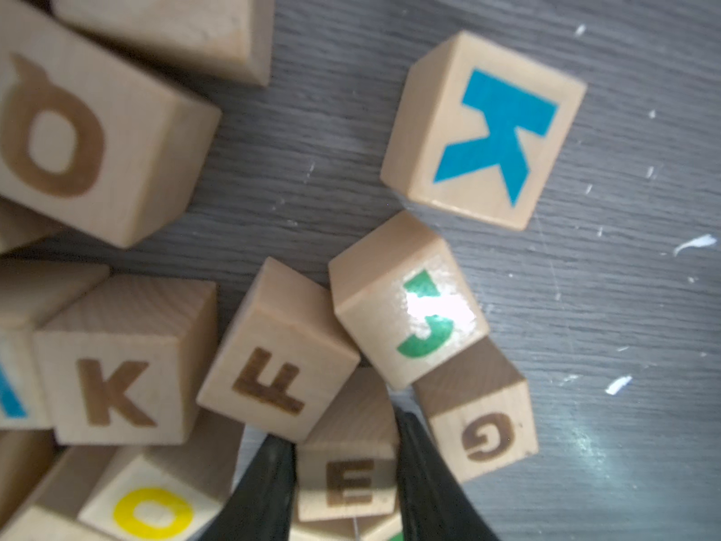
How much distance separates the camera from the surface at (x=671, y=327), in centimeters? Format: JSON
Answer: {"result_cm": 12.9}
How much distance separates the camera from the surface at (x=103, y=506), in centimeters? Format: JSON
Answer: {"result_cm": 7.6}
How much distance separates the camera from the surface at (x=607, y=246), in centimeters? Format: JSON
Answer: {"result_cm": 11.0}
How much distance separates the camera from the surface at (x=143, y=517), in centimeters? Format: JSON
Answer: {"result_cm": 8.0}
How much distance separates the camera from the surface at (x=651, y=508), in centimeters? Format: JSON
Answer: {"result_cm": 17.5}
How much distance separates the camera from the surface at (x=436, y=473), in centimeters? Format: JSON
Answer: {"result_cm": 7.1}
